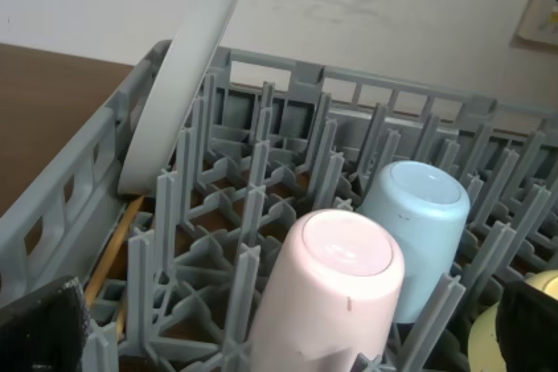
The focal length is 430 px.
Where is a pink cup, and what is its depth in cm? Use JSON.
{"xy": [325, 290], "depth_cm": 18.4}
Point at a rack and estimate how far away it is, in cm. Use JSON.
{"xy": [42, 236], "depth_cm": 22.1}
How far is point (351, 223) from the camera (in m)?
0.218
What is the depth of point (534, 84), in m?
0.630
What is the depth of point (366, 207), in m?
0.268
